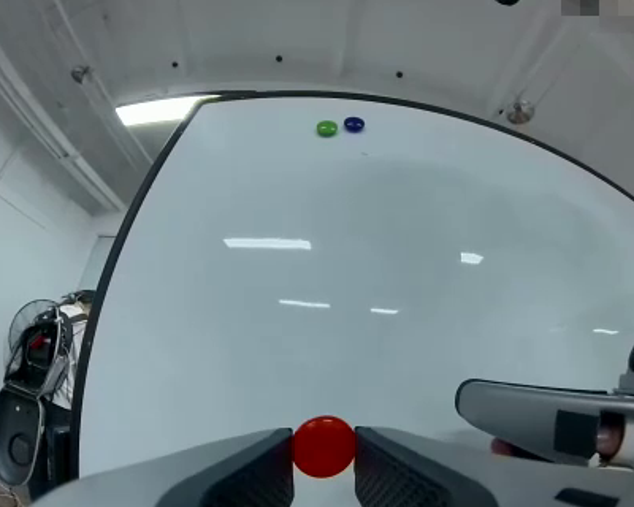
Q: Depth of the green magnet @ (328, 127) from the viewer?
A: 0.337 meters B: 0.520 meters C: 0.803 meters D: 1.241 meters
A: A
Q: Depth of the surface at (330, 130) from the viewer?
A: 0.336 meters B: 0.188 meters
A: A
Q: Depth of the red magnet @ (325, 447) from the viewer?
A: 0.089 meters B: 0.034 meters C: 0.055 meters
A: A
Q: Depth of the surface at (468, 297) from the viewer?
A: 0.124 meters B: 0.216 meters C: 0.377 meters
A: B
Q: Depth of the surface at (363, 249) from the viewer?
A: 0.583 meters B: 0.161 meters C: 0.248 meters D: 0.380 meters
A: C
